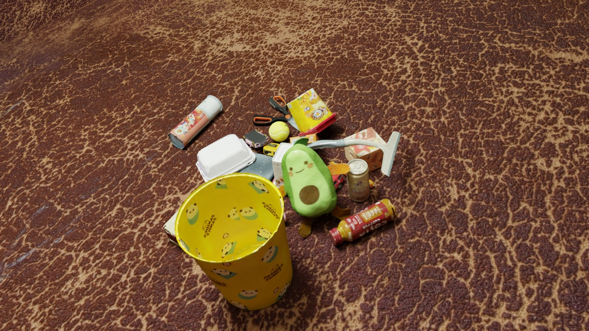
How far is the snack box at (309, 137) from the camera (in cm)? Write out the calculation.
Edge pixels: (289, 142), (318, 137)
Physical size across the view ≈ 8.6 cm
Size in pixels = sqrt((318 - 289)^2 + (142 - 137)^2) = 29 px
Focal length ≈ 420 px
Distance from the camera = focal length * physical size / size in pixels = 420 * 8.6 / 29 = 124.6 cm
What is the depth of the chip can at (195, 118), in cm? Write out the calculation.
Edge pixels: (172, 143), (218, 98)
Physical size across the view ≈ 22.2 cm
Size in pixels = sqrt((218 - 172)^2 + (143 - 98)^2) = 64 px
Distance from the camera = focal length * physical size / size in pixels = 420 * 22.2 / 64 = 145.7 cm
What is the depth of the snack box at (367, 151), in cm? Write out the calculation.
Edge pixels: (371, 127), (371, 171)
Physical size across the view ≈ 12.9 cm
Size in pixels = 171 - 127 = 44 px
Distance from the camera = focal length * physical size / size in pixels = 420 * 12.9 / 44 = 123.1 cm
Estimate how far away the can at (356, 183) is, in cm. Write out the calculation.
Edge pixels: (356, 158), (359, 202)
Physical size across the view ≈ 11.7 cm
Size in pixels = sqrt((359 - 356)^2 + (202 - 158)^2) = 44 px
Distance from the camera = focal length * physical size / size in pixels = 420 * 11.7 / 44 = 111.7 cm
